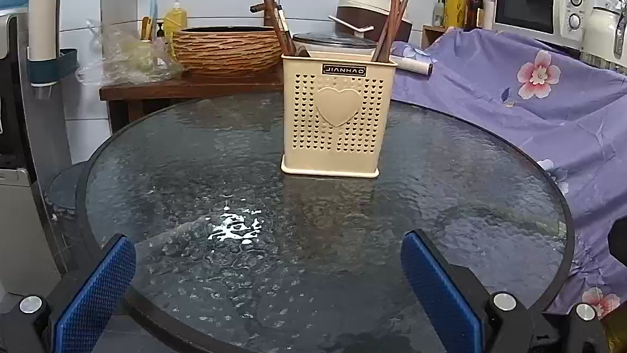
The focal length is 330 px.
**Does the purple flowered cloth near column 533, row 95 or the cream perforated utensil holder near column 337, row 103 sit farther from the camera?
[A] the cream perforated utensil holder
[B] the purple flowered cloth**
[B]

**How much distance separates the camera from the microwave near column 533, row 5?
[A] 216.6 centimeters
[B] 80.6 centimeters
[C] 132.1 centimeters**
[B]

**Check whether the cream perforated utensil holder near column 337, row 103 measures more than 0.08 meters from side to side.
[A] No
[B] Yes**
[B]

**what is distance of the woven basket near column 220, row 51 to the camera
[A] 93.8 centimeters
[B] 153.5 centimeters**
[A]

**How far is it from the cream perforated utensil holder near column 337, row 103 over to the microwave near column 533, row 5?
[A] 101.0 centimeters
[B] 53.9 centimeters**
[A]

